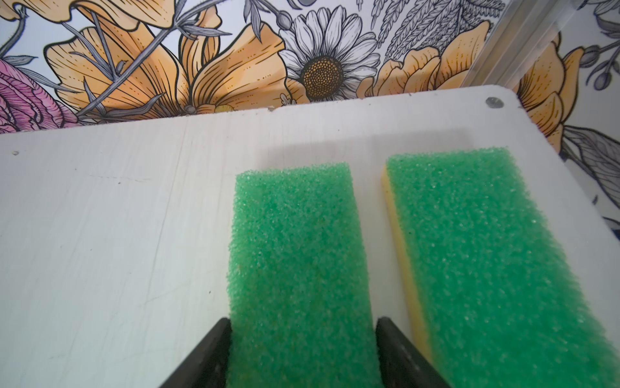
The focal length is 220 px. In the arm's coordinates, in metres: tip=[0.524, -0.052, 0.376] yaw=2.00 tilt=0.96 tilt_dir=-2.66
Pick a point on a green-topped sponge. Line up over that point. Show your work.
Green-topped sponge: pixel (295, 242)
Going straight down, the gripper lands at: (305, 327)
Offset right in the picture ≈ -0.005 m
Offset up in the picture ≈ 0.034 m
Picture right, in the arm's axes = (cos(yaw), sin(yaw)) = (cos(2.00), sin(2.00)) = (-0.416, 0.909)
Picture up, in the arm's axes = (-sin(yaw), cos(yaw)) = (-0.909, -0.416)
Move = offset right * picture right + offset up * picture up = -0.005 * (-0.416, 0.909) + 0.034 * (-0.909, -0.416) = (-0.029, -0.019) m
Goal = tip + move = (0.524, -0.052) + (-0.029, -0.019) = (0.495, -0.071) m
Length of the move = sqrt((-0.029)^2 + (-0.019)^2) = 0.035 m
Already lined up (within 0.02 m)? 0.035 >= 0.02, so no
